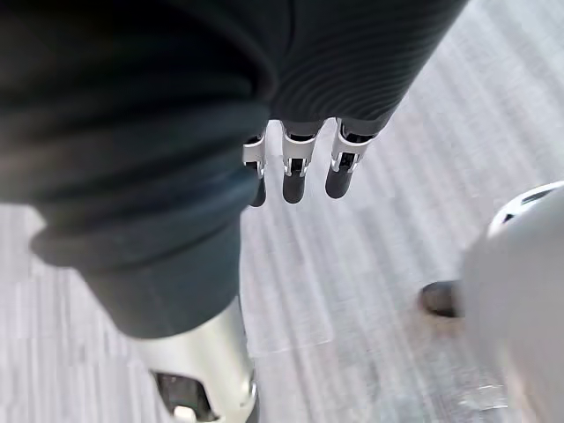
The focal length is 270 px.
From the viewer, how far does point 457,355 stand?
1.580 ft

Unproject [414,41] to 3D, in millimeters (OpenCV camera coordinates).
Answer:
(31, -41, 60)

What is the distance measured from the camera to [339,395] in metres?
0.540

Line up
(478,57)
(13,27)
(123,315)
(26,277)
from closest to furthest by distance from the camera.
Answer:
(13,27) → (123,315) → (478,57) → (26,277)

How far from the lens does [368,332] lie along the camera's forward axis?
542 millimetres

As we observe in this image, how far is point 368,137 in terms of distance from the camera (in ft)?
0.409

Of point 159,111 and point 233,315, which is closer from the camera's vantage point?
point 159,111

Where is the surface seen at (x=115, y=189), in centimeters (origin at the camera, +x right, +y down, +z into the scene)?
(-2.8, -0.6, 4.7)

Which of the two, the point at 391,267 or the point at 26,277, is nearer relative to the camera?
the point at 391,267

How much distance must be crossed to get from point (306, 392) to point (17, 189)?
64.4cm

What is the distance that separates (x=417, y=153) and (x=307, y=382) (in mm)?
529

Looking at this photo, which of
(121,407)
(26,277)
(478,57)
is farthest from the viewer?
(26,277)

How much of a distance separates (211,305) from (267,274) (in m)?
0.585

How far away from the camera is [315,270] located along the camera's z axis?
0.601 m

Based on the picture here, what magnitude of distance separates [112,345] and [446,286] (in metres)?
0.920

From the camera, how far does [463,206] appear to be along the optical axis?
19.83 inches

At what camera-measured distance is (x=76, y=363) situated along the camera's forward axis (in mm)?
873

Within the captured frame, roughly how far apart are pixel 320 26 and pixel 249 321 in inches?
25.67

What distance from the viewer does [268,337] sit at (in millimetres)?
616

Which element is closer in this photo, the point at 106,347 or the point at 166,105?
the point at 166,105

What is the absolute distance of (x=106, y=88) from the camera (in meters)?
0.040

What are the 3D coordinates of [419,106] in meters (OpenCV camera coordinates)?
(0.298, -0.245, 0.554)

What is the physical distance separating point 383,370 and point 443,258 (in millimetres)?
246
